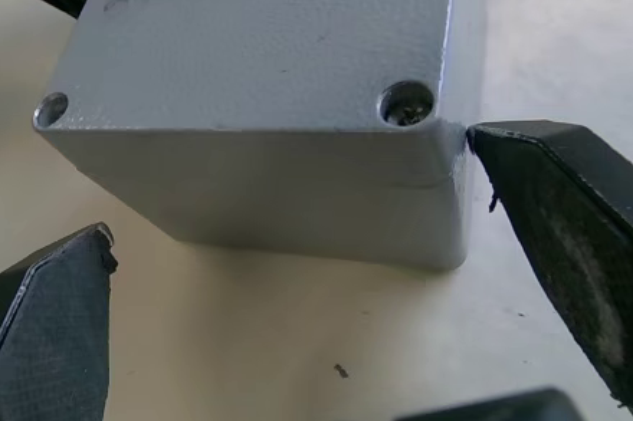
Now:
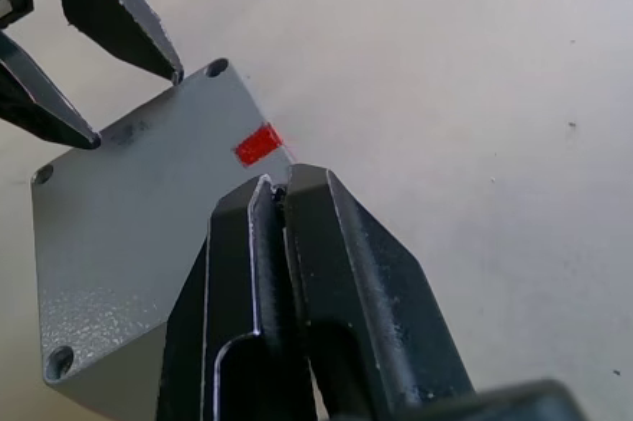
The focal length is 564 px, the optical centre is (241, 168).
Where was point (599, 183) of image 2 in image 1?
out of view
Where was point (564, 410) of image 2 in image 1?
on the gripper
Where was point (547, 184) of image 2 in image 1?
out of view
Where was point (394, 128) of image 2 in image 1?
out of view
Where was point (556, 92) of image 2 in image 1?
out of view
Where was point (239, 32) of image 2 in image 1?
out of view
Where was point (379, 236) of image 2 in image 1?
on the gripper
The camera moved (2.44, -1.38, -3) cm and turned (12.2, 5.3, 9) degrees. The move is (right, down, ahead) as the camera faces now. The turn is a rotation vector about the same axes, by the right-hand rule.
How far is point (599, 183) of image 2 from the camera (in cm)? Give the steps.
Match in image 1: out of view, so can't triangulate
Depth ~ 16.1 cm
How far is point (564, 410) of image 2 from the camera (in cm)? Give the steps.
Match in image 1: it moves with the camera, so can't triangulate
Depth ~ 5.0 cm
